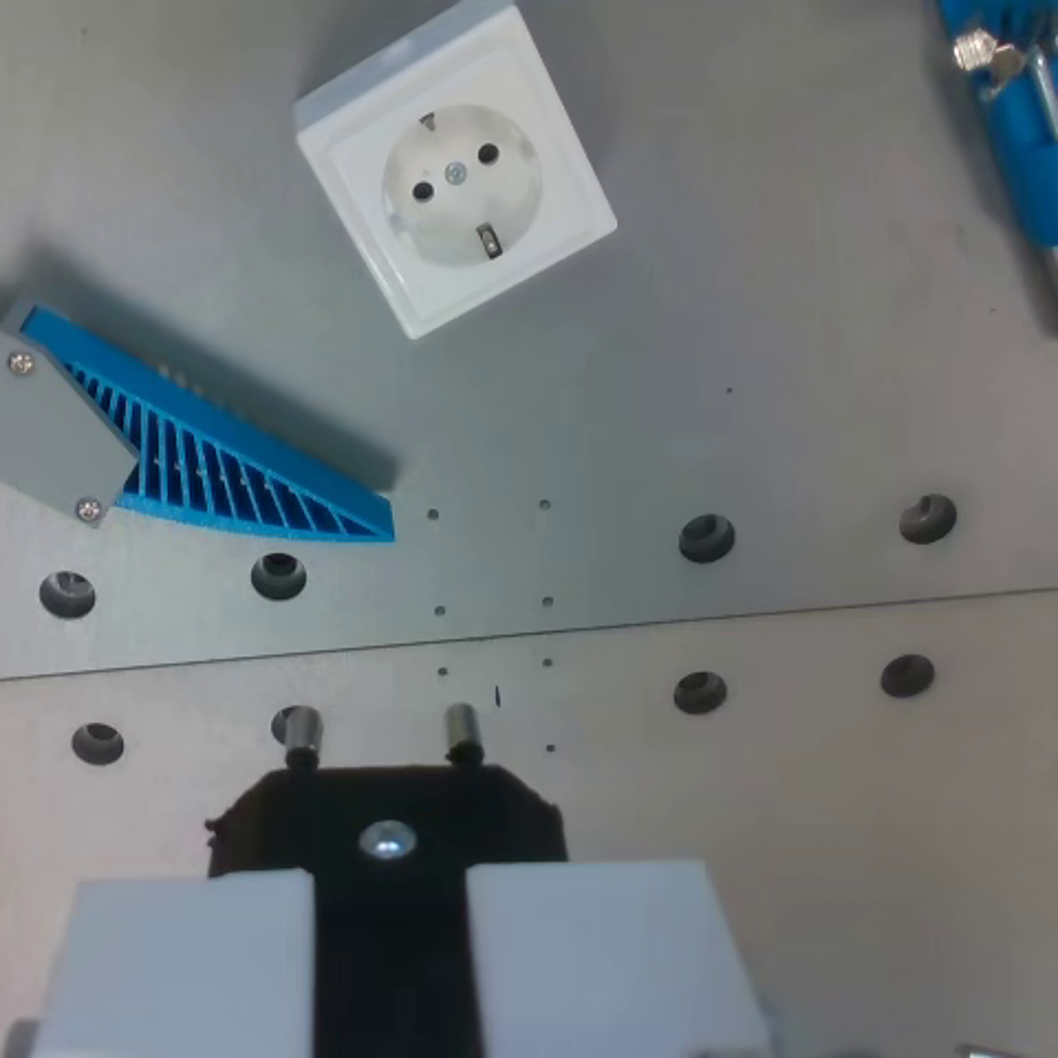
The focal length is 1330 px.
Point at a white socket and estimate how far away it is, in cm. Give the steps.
Pixel: (444, 148)
Endpoints: (392, 47), (520, 281)
Apparent size = √((520 - 392)² + (281 - 47)²) = 267 px
True size ≈ 6.7 cm
Depth = focal length · true size / apparent size = 1330 · 6.7 / 267 = 33.4 cm
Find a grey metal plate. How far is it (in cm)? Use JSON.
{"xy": [801, 342], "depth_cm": 40.6}
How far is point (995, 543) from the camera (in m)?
0.441
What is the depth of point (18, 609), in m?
0.444
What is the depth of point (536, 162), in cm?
33.1
